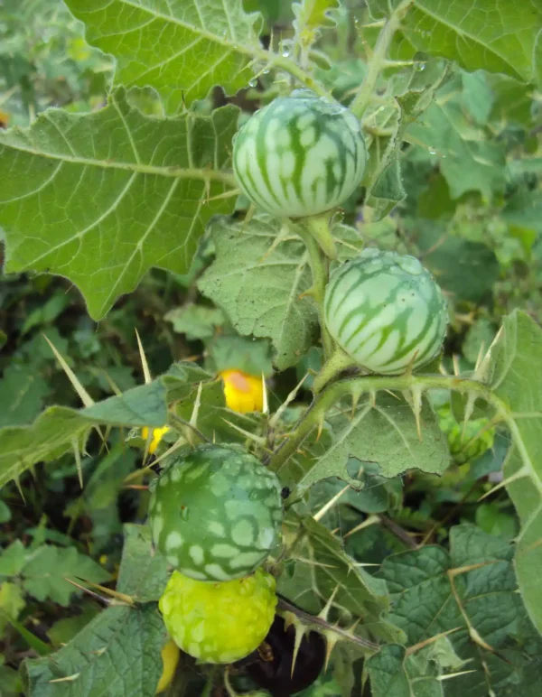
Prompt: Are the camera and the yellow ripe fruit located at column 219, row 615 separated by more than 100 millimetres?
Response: Yep.

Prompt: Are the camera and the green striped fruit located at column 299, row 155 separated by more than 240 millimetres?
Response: Nope.

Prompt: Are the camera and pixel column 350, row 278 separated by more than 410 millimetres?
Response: Nope.

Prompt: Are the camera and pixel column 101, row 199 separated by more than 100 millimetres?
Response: Yep.

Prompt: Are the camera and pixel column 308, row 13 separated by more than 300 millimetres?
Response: Nope.

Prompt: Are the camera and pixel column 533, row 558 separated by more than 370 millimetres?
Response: Nope.

